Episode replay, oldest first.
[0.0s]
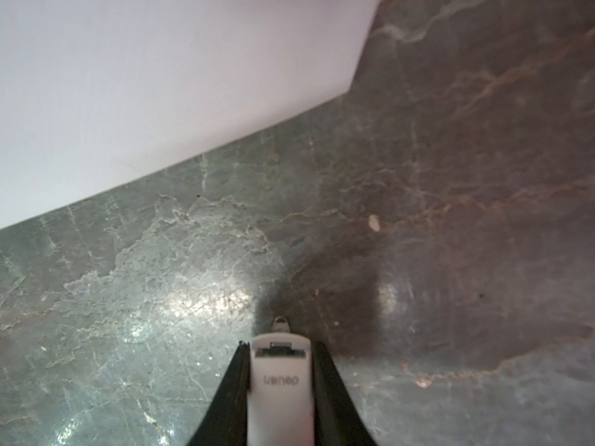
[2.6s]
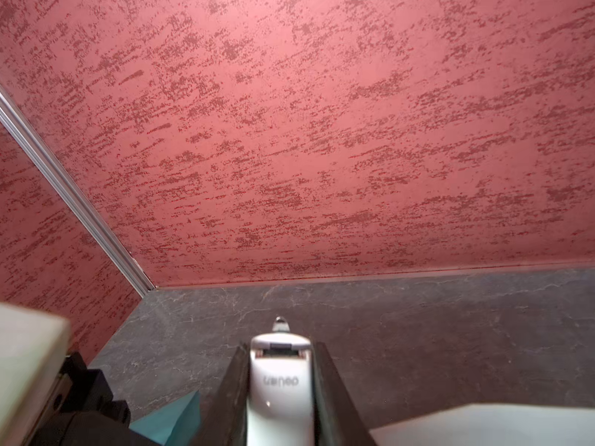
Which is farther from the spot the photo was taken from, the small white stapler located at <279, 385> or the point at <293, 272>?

the point at <293, 272>

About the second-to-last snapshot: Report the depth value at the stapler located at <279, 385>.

roughly 7.8 centimeters

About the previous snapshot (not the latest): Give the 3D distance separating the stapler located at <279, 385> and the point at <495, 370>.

roughly 8.4 centimeters

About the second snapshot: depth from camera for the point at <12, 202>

roughly 49.9 centimeters

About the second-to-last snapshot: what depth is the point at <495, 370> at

roughly 10.3 centimeters

